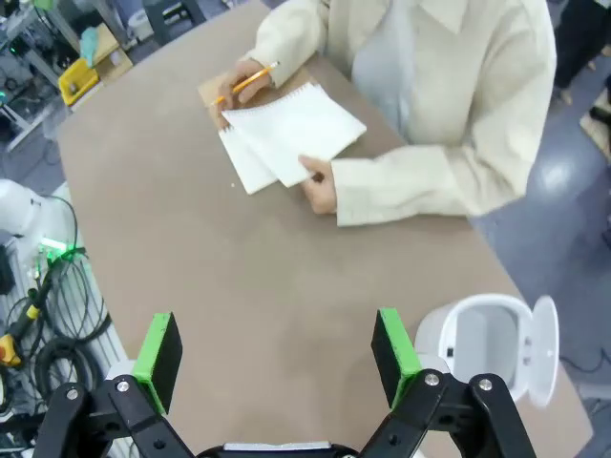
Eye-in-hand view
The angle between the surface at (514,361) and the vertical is 6°.
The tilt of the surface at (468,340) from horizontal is 6°.
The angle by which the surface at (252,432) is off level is 0°.
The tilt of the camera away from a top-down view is 18°.
